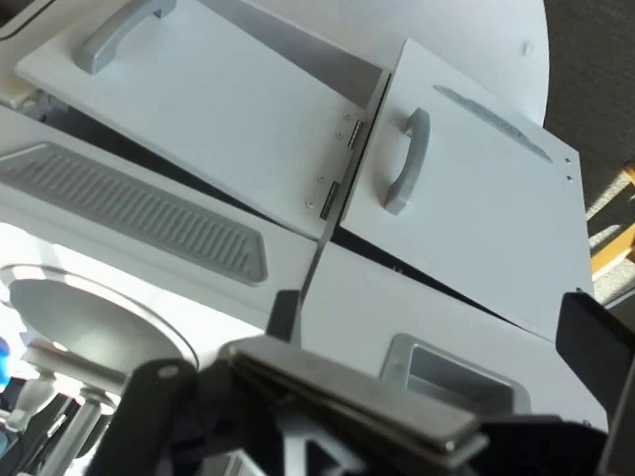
1. How far is the spot at (478, 33) from where the picture was taken?
56.9 cm
2. Camera-to-round grey sink basin range?
38.1 cm
